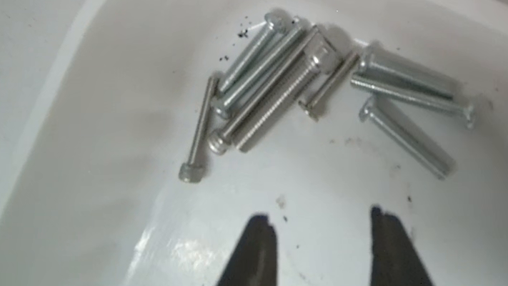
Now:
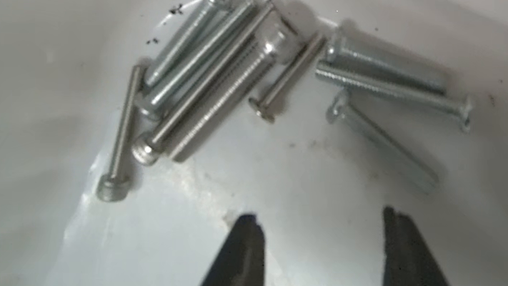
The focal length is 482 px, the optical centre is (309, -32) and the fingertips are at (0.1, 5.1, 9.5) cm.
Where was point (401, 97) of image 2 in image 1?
[417, 101]
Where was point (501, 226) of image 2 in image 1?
[497, 211]
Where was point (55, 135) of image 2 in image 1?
[149, 129]
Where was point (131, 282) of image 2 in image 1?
[201, 249]
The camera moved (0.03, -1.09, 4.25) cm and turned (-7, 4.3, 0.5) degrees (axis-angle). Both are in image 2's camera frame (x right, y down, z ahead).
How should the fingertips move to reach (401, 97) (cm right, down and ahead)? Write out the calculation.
Same point in image 1: (417, 101)
Lens distortion: small
Without the rotation = (417, 101) rotated by (7, -4.3, -0.5) degrees = (378, 37)
Disparity in y = 37 − 97 = -60 px
Pixels from centre = 37 − (-32) = 69 px
Depth = (focal length × move down − pixels from centre × move ahead) / disparity = (482 × (-1.09) − 69 × 4.25) / (-60) = (-525.38 − 293.25) / (-60) = -818.63 / (-60) = 13.6 cm
Right of the camera ≈ 2.6 cm
Down from the camera ≈ 3.4 cm
From the fingertips = (right, down, depth) − fingertips = (2.6, 3.4, 13.6) − (0.1, 5.1, 9.5) = (2.5, -1.7, 4.1) cm
If I closed now, would that point be between the fingertips? no
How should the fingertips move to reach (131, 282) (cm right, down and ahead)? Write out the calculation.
Same point in image 1: (201, 249)
Lens distortion: small
Without the rotation = (201, 249) rotated by (7, -4.3, -0.5) degrees = (172, 180)
Disparity in y = 180 − 282 = -102 px
Pixels from centre = 180 − (-32) = 212 px
Depth = (focal length × move down − pixels from centre × move ahead) / disparity = (482 × (-1.09) − 212 × 4.25) / (-102) = (-525.38 − 901) / (-102) = -1426.38 / (-102) = 14.0 cm
Right of the camera ≈ -5.2 cm
Down from the camera ≈ 8.5 cm
From the fingertips = (right, down, depth) − fingertips = (-5.2, 8.5, 14.0) − (0.1, 5.1, 9.5) = (-5.3, 3.4, 4.5) cm
If I closed now, would that point be between the fingertips? no
